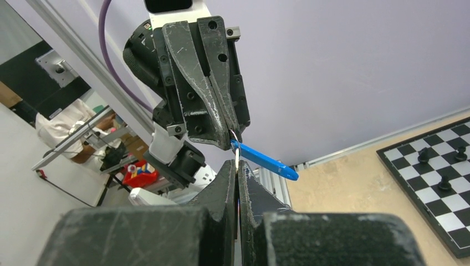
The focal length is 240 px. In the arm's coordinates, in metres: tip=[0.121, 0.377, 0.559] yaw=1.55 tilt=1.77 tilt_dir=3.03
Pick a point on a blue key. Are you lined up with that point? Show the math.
Blue key: at (249, 153)
Spot straight below the gripper: below the picture
Offset right in the picture ~ 0.012 m
Offset up in the picture ~ 0.009 m
Picture right, in the arm's axes = (cos(yaw), sin(yaw)) = (cos(1.55), sin(1.55)) = (0.021, 1.000)
Picture up, in the arm's axes = (-sin(yaw), cos(yaw)) = (-1.000, 0.021)
Move = offset right * picture right + offset up * picture up = 0.012 * (0.021, 1.000) + 0.009 * (-1.000, 0.021) = (-0.009, 0.012) m
Target = tip + move = (0.121, 0.377) + (-0.009, 0.012) = (0.112, 0.389) m
Distance to move = sqrt((-0.009)**2 + 0.012**2) = 0.015 m
Lined up (within 0.02 m)? 0.015 < 0.02, so yes
